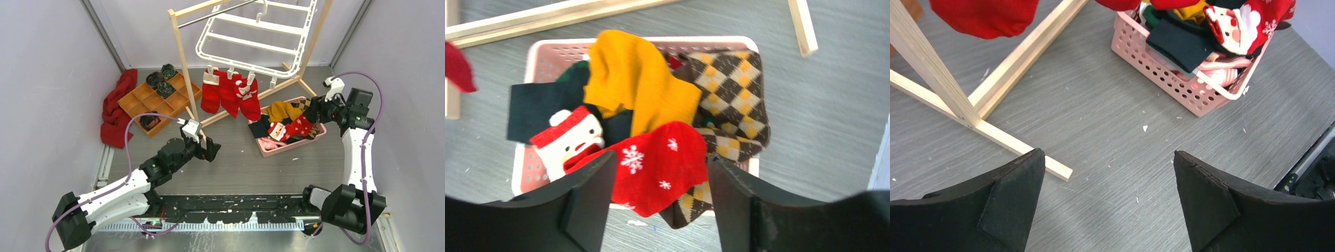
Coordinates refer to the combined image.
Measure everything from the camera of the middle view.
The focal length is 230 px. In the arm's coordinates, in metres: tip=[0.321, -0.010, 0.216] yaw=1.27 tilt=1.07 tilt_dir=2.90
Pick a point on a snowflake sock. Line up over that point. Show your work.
Snowflake sock: at (655, 173)
Going straight down, the gripper lands at: (667, 161)
Error right in the picture ≈ -0.012 m
Error up in the picture ≈ -0.011 m
Picture right, in the arm's axes = (cos(yaw), sin(yaw)) = (cos(1.27), sin(1.27)) = (0.296, 0.955)
Picture up, in the arm's axes = (-sin(yaw), cos(yaw)) = (-0.955, 0.296)
Move = error right * picture right + error up * picture up = -0.012 * (0.296, 0.955) + (-0.011) * (-0.955, 0.296) = (0.007, -0.015) m
Goal = tip + move = (0.321, -0.010) + (0.007, -0.015) = (0.328, -0.025) m
Distance to move = sqrt(0.007^2 + (-0.015)^2) = 0.017 m
Already lined up (within 0.02 m)? 0.017 < 0.02, so yes
